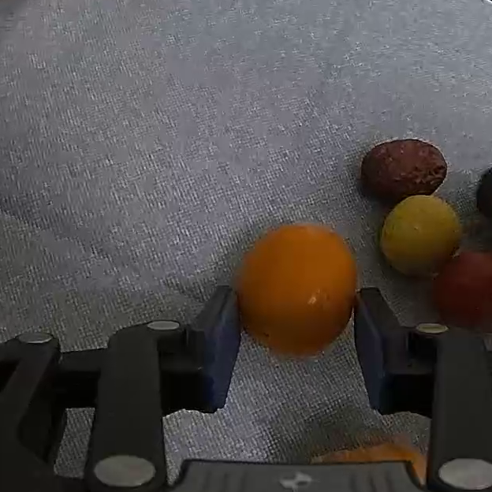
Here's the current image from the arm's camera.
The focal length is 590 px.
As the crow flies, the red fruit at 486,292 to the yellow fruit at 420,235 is 3cm.
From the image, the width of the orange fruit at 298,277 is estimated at 3cm.
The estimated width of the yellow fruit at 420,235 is 3cm.
